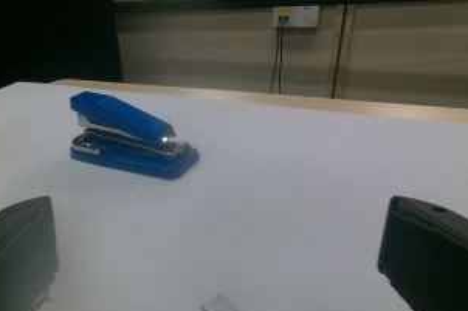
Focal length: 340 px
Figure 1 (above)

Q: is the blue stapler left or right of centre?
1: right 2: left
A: 2
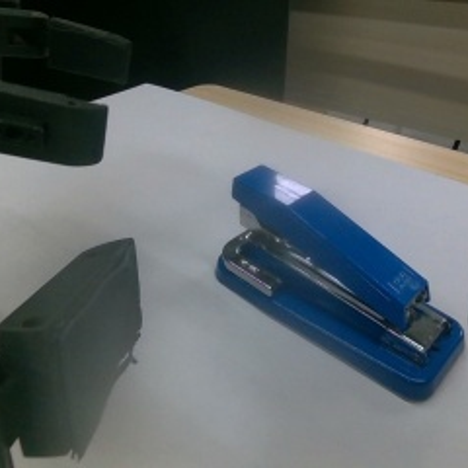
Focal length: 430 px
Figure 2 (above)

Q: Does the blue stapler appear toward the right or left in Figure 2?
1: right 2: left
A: 1
